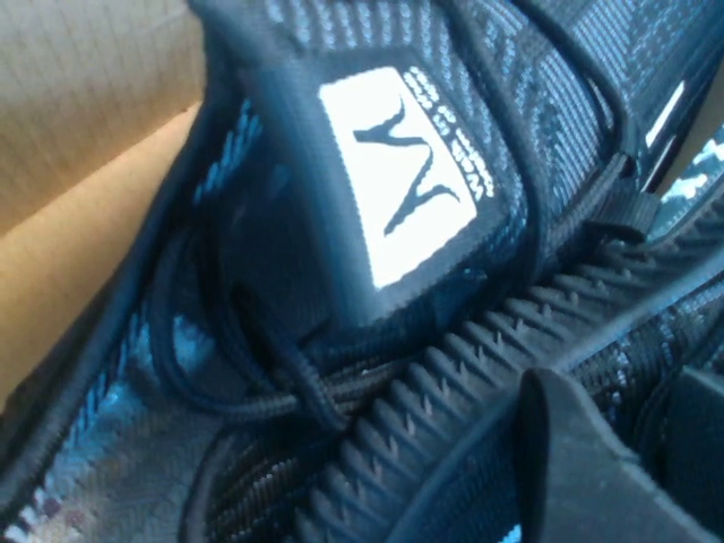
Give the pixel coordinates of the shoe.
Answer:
[282,373]

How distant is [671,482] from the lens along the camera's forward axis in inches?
4.21

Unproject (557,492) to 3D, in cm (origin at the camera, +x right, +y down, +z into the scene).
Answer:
(2.2, 2.3, 7.6)

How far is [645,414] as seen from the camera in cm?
11.8

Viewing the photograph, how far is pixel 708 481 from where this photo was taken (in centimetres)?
9.6

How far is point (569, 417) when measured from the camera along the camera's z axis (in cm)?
9.0

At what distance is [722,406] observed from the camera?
97 mm

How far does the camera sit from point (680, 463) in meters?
0.104

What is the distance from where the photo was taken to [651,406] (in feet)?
0.385

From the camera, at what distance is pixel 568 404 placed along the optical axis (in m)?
0.092
